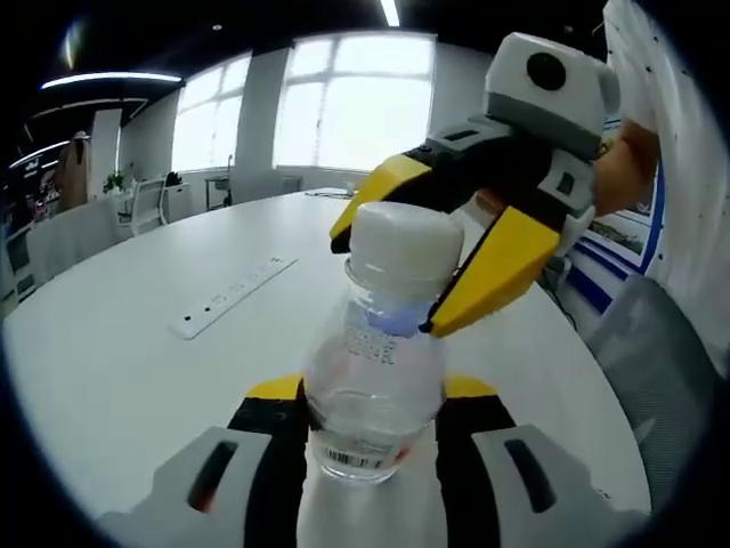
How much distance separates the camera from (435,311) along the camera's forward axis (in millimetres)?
65

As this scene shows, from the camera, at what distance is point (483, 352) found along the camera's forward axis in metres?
0.274

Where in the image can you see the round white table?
[103,365]

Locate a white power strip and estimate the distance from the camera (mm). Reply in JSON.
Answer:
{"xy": [229, 298], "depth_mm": 310}

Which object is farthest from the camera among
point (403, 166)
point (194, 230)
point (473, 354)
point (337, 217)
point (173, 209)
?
point (173, 209)

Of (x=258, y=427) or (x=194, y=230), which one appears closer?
(x=258, y=427)

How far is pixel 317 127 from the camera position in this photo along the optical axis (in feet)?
7.569

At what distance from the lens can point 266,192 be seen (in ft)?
5.467

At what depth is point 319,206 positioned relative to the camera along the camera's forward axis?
3.555 ft

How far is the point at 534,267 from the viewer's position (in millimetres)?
65

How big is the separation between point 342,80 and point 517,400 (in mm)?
2967

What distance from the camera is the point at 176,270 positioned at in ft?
1.160

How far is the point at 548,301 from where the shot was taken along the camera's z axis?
42.8 centimetres

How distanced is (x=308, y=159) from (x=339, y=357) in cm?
282.7

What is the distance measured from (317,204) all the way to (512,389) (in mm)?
1080

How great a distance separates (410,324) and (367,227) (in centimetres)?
3.0

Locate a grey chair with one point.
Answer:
(650, 377)

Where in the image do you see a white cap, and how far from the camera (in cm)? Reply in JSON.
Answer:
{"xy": [405, 239], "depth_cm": 5.8}

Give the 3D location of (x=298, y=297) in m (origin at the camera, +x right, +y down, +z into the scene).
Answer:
(-0.110, 0.039, 0.344)

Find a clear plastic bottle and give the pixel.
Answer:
(372, 377)

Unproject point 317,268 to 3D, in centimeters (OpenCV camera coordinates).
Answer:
(-10.3, -0.5, 44.5)

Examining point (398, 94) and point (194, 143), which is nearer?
point (398, 94)
